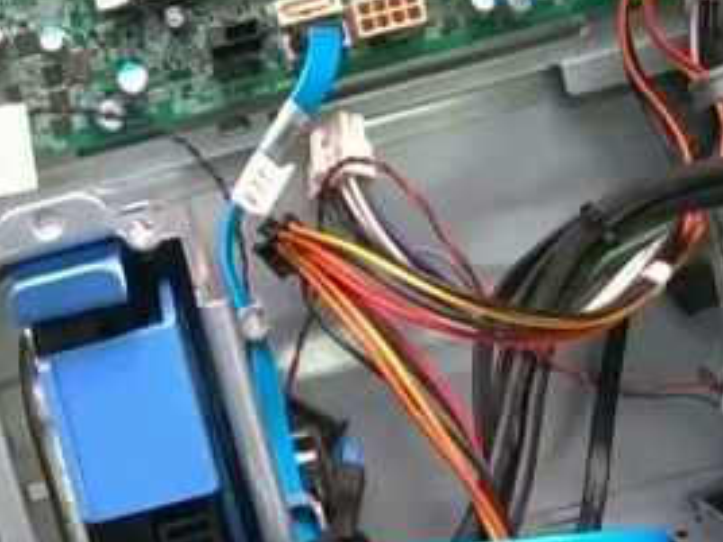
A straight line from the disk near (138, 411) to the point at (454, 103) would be 18.6 centimetres long.
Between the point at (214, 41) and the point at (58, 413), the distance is 15.4 centimetres.
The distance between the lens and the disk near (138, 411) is 15.9 centimetres.
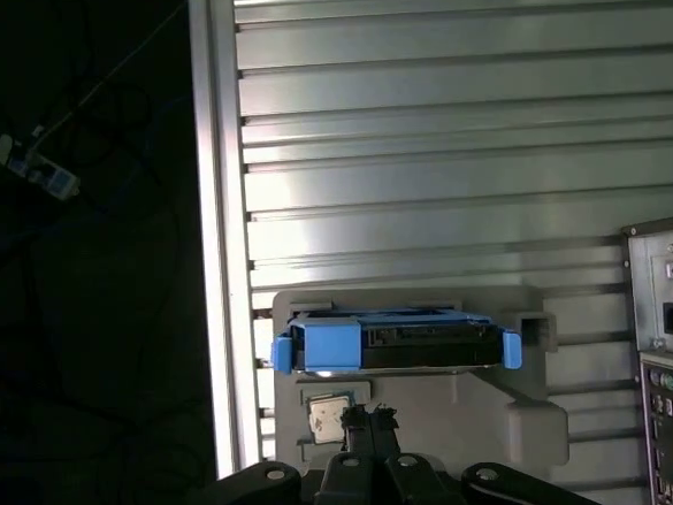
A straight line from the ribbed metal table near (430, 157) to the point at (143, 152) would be 100.1 centimetres long.
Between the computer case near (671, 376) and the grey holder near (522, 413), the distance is 18.1 centimetres.
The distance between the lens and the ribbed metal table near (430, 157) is 37.4 centimetres.
